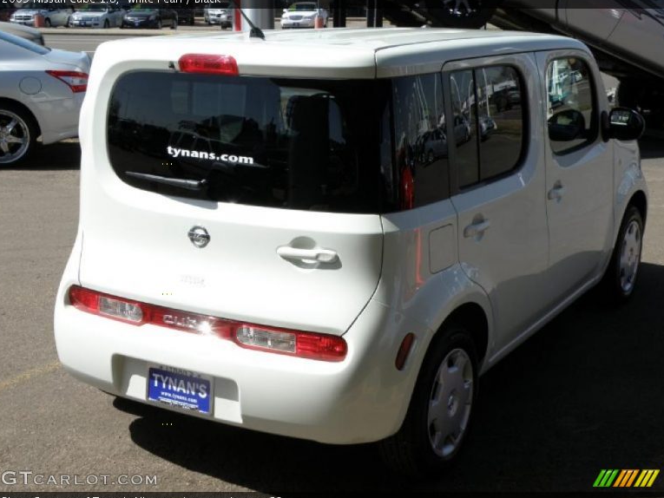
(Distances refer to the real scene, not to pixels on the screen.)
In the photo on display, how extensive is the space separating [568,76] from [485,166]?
1.32 meters

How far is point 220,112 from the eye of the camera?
347 centimetres

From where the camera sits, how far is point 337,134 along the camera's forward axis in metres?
3.31

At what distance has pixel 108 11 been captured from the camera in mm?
44901

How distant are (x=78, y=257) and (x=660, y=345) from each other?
3353 mm

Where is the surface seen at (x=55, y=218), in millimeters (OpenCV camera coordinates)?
(-2395, -267, 8018)

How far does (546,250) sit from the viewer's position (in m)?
4.50

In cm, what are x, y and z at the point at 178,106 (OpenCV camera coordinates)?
(-59, -55, 357)

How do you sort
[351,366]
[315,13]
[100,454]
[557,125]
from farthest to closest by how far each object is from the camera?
[315,13] → [557,125] → [100,454] → [351,366]

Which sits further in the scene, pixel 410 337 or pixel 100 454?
pixel 100 454

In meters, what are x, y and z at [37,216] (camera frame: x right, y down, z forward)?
(-2.57, -0.28, 8.07)

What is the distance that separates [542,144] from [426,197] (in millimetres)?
1215

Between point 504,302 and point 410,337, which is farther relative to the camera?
point 504,302

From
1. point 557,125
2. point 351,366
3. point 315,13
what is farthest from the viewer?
point 315,13

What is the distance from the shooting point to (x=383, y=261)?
326cm

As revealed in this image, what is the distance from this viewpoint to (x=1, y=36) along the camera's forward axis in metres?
10.3

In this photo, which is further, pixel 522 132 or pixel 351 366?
pixel 522 132

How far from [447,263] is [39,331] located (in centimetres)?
282

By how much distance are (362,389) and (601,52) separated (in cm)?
1145

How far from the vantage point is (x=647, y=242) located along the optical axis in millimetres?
7579

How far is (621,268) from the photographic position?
19.1 feet

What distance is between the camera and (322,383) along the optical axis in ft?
10.6

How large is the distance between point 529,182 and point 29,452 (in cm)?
254
